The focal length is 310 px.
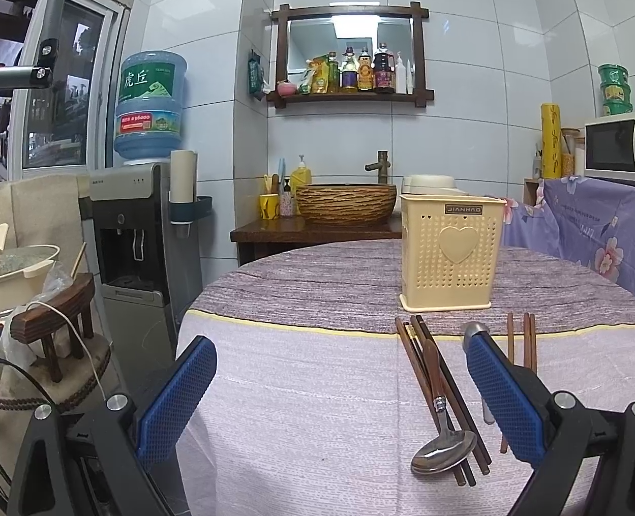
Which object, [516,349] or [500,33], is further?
[500,33]

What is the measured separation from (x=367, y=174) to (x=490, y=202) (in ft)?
3.653

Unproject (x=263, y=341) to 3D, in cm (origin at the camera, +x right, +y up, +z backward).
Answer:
(-6.5, -9.9, -35.9)

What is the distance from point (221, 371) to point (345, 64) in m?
1.395

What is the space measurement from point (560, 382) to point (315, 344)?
27.2 cm

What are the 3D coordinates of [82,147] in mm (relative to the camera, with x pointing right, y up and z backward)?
(-903, 403, -878)

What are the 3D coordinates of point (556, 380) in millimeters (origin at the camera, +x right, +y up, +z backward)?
(233, -126, -224)

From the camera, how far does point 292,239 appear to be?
106.1 cm

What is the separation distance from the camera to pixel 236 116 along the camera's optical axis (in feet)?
3.495

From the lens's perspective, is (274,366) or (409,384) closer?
(409,384)

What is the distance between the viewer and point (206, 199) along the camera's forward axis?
1033mm

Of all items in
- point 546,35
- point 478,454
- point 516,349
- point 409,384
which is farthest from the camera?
point 546,35

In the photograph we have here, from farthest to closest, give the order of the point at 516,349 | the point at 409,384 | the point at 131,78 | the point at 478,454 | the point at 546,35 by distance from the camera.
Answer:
the point at 546,35 > the point at 131,78 > the point at 516,349 > the point at 409,384 > the point at 478,454

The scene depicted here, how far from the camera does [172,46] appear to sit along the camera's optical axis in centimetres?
99.5

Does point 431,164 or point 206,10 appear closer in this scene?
point 206,10

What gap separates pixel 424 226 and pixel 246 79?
1089mm

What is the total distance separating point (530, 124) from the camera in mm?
1220

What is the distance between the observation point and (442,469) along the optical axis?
0.485 feet

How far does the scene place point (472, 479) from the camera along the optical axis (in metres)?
0.149

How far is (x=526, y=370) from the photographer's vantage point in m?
0.073

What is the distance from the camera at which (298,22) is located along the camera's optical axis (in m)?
1.273

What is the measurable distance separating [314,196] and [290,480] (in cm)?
97.6

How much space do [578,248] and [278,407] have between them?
1.160m
